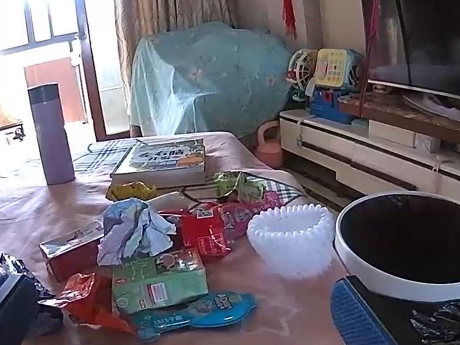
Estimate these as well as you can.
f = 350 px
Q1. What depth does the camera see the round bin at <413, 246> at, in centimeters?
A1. Approximately 39.5 cm.

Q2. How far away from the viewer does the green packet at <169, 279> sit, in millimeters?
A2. Roughly 301 mm from the viewpoint.

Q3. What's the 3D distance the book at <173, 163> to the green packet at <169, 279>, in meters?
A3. They're about 0.321 m apart.

